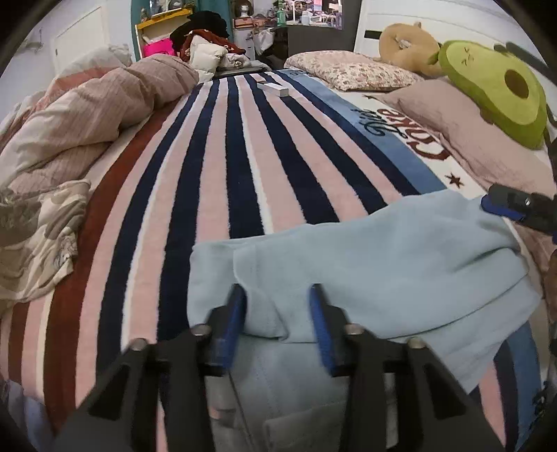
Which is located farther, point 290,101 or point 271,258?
point 290,101

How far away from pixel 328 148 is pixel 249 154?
115mm

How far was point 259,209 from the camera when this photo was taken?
8.47 inches

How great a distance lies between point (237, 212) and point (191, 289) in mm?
100

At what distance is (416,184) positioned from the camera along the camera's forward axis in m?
0.235

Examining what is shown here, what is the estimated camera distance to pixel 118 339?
12.5 cm

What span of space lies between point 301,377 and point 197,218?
0.580 ft

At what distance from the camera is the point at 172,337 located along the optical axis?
13.1cm

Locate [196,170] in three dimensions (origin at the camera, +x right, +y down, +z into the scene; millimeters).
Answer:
(-111, -87, 271)

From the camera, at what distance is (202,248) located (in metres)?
0.151

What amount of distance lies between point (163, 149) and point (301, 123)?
0.850 feet

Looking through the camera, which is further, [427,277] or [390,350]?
[427,277]

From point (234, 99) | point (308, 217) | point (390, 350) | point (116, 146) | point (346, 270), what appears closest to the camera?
point (390, 350)

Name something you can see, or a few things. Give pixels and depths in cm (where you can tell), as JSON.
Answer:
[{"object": "avocado plush", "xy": [494, 90]}, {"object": "striped blanket", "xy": [216, 167], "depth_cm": 27.3}, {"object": "crumpled duvet", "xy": [93, 115]}, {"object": "small white box", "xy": [273, 88], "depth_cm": 50.2}]

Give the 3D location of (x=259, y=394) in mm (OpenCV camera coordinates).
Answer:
(-9, 87, 92)

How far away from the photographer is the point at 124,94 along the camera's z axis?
32.4cm

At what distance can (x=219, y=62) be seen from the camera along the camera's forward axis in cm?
116.6

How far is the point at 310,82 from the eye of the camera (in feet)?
1.918
